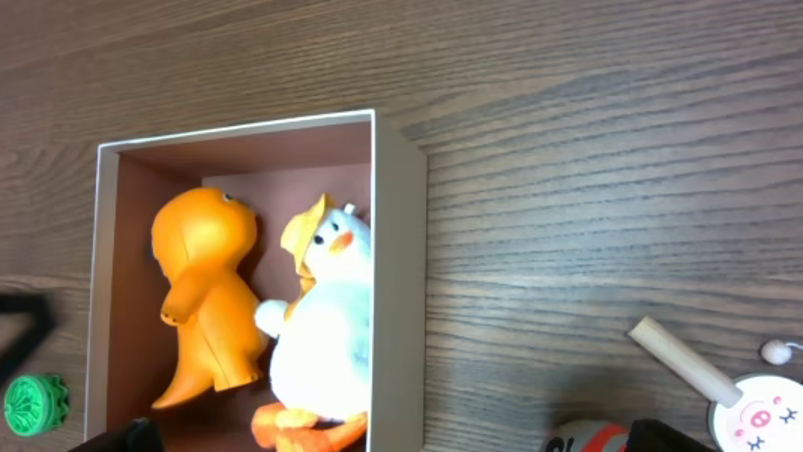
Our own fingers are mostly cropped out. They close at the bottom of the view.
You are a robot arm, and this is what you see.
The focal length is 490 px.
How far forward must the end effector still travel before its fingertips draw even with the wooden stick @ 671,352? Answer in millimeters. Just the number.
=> 139
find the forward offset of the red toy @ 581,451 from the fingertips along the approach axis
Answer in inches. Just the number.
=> 4.1
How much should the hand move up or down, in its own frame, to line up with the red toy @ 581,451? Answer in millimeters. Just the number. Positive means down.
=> 105
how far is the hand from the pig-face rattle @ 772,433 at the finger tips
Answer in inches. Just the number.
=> 9.6
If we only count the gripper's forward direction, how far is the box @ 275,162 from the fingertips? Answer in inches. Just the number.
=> 10.4
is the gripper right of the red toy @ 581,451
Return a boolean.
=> false
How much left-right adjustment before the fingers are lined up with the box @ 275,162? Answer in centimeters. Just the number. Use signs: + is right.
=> -7.8
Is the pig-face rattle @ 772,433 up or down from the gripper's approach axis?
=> down
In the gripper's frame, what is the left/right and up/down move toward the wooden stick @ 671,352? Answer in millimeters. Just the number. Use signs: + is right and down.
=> 147, 72
